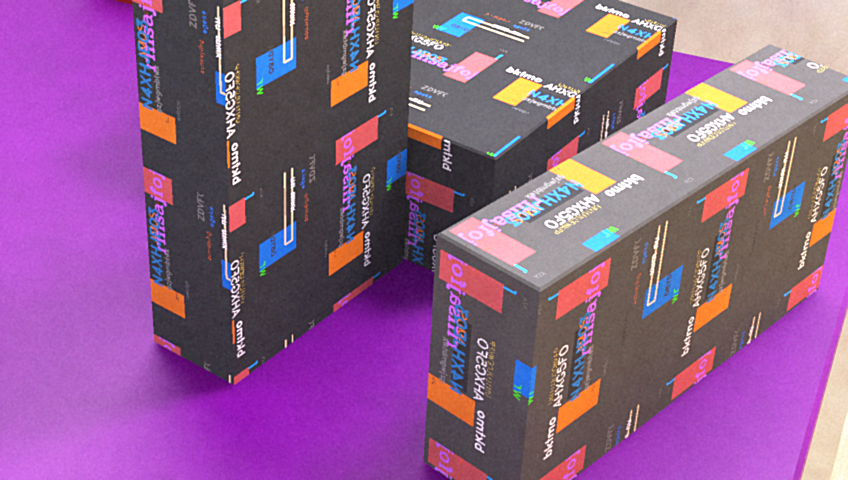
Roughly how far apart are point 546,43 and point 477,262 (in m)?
0.200

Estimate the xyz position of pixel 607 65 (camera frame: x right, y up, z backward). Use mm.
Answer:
(72, 68, -630)

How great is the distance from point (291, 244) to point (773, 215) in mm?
166

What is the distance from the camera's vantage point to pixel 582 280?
0.469 metres

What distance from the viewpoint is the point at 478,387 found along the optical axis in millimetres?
489

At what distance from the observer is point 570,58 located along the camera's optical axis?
0.634 metres

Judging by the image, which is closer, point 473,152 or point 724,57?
point 473,152

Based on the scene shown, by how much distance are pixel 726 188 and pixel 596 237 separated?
0.063 meters

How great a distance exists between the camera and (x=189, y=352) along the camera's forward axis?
560 mm

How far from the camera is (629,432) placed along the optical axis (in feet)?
1.768

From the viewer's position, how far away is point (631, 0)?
0.811 metres

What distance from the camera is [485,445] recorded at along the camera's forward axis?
0.498 m

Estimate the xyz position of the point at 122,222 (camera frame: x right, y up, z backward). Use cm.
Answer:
(-11.8, 0.7, -63.2)

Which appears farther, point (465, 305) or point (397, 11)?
point (397, 11)

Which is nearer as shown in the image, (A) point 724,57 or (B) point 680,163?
(B) point 680,163

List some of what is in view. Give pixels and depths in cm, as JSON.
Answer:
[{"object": "box", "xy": [632, 271], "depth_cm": 49.0}]

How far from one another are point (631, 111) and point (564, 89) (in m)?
0.058

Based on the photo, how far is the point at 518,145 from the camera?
0.581m
